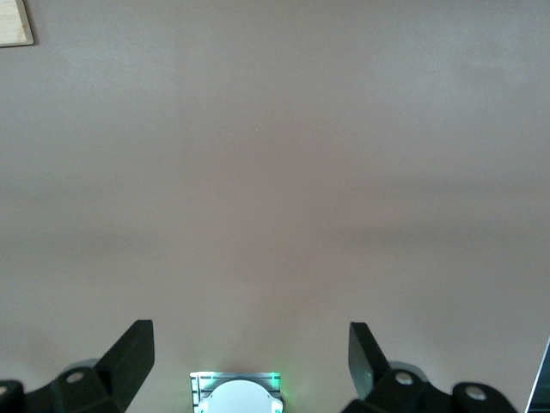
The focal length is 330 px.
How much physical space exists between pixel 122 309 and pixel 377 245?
1.729 ft

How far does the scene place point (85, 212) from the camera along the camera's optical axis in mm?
611

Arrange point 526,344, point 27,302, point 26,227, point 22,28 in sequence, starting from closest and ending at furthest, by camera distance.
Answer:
point 22,28
point 26,227
point 27,302
point 526,344

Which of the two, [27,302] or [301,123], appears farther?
[27,302]

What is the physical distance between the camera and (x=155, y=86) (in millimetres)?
546

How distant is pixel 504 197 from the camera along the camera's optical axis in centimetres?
61.3

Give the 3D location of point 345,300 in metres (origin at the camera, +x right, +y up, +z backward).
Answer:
(0.138, -0.189, -0.675)

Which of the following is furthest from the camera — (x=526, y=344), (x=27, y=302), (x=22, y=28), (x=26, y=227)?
(x=526, y=344)

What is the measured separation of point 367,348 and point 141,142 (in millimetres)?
551

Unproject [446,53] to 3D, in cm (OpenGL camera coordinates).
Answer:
(27.6, 25.1, -53.7)

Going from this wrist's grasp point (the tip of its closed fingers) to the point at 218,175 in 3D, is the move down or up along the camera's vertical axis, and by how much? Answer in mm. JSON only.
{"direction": "up", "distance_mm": 118}

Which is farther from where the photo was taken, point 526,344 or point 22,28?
point 526,344

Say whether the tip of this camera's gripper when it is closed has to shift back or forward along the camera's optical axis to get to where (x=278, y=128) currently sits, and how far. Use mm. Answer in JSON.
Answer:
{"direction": "forward", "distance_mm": 406}

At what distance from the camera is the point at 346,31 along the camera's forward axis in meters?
0.525

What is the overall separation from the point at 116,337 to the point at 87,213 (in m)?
0.275

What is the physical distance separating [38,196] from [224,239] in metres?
0.347

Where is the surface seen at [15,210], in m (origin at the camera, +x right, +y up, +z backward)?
(-0.483, -0.005, -0.607)

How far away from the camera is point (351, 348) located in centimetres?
14.1

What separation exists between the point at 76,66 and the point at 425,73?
0.572 metres

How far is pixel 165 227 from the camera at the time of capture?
621 millimetres

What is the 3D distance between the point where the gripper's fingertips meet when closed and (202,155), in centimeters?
46.1

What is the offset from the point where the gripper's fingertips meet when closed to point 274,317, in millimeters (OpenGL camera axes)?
(5, -165, -520)

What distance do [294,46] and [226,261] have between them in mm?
401

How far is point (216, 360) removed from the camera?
0.715 meters

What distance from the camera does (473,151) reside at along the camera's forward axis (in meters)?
0.586

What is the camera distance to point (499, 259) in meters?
0.652
